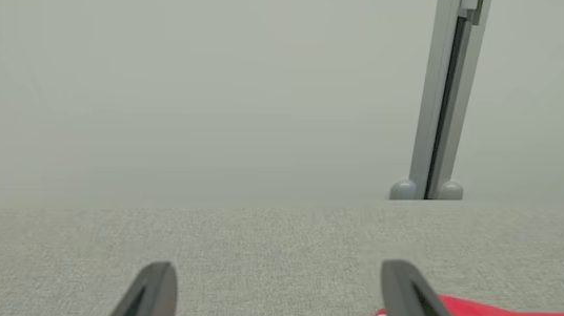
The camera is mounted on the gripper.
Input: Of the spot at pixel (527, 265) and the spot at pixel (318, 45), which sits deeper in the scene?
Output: spot at pixel (318, 45)
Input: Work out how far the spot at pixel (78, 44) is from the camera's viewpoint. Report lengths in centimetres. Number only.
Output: 72.6
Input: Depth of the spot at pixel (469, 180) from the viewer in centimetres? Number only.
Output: 80.8
